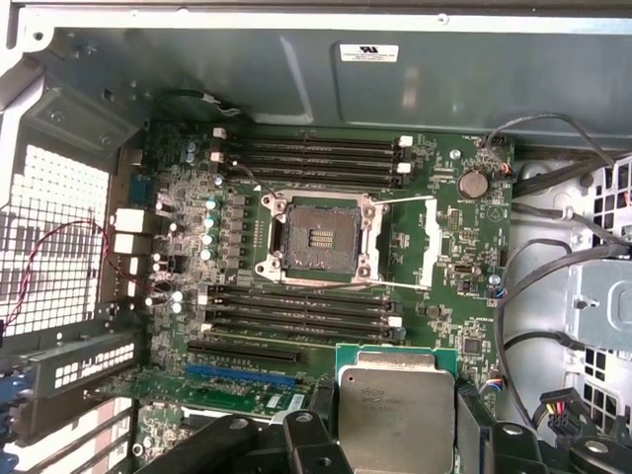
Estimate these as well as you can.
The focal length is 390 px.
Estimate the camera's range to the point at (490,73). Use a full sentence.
The range from the camera to the point at (490,73) is 215 millimeters.
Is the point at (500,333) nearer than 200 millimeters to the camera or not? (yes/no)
No.
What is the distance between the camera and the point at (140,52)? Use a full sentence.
The camera is separated from the point at (140,52) by 229 millimeters.
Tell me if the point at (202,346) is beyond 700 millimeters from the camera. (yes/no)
No.
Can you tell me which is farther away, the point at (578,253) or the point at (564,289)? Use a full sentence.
Of the point at (578,253) and the point at (564,289), the one farther from the camera is the point at (564,289).
